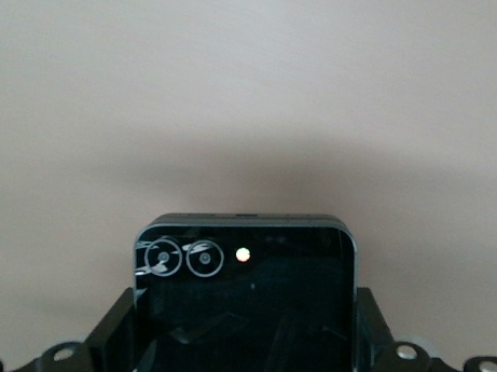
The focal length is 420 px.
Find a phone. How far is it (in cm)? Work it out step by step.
Location: (245, 297)
Opposite edges: (136, 306), (354, 306)
Apparent size = 354 - 136 = 218 px
Real size ≈ 7.0 cm
Distance = focal length * real size / apparent size = 420 * 7.0 / 218 = 13.5 cm
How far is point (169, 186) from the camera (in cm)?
22.3
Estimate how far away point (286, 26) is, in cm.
21.1
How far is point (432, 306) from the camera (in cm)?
22.7
